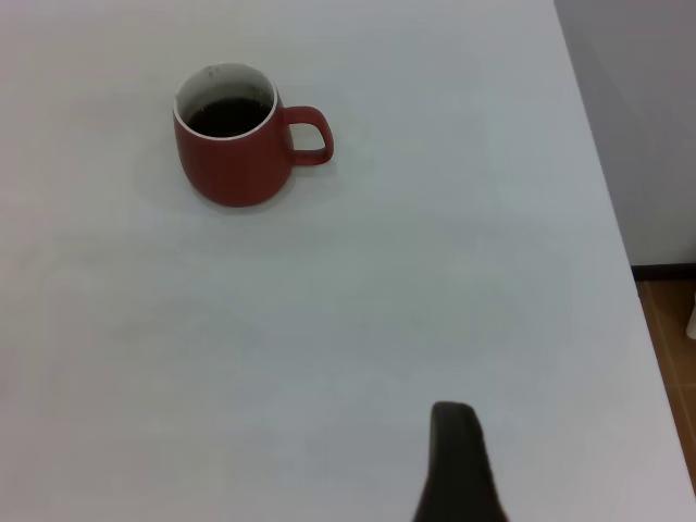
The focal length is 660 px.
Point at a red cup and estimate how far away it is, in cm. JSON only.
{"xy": [232, 141], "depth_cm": 49.9}
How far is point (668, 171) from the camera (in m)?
1.12
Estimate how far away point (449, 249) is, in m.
0.55
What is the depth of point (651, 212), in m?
1.21
